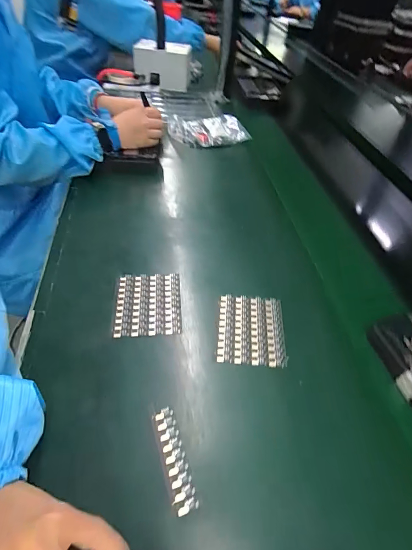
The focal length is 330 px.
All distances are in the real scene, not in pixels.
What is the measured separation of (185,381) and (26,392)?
14.7 cm

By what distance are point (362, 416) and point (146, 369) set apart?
0.286 meters

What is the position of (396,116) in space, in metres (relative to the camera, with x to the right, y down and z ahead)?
(0.936, -0.778, 1.564)

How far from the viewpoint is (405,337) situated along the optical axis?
0.379 meters

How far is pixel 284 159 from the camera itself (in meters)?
0.993

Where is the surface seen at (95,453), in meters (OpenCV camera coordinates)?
(-0.101, 0.163, 0.306)

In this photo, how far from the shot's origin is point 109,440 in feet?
1.025

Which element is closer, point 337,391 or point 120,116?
point 337,391

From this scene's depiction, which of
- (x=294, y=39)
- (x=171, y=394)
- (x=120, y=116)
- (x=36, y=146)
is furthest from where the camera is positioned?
(x=294, y=39)

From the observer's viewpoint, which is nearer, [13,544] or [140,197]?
[13,544]

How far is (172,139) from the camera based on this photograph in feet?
2.388

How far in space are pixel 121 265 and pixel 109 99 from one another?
43.0 cm

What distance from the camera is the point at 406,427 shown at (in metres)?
0.378

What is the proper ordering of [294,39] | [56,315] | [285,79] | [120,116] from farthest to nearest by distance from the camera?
[294,39], [285,79], [120,116], [56,315]

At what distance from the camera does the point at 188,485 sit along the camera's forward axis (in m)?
0.285

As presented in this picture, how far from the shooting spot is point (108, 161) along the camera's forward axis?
63.7cm

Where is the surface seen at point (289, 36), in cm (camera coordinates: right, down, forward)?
(44.8, -127.0, 172.3)

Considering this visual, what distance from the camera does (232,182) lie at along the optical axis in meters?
0.615

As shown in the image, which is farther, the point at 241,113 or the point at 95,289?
the point at 241,113

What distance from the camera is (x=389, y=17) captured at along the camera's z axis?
1.417 metres

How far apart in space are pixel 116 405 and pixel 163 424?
0.171 ft

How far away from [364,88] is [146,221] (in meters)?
1.424
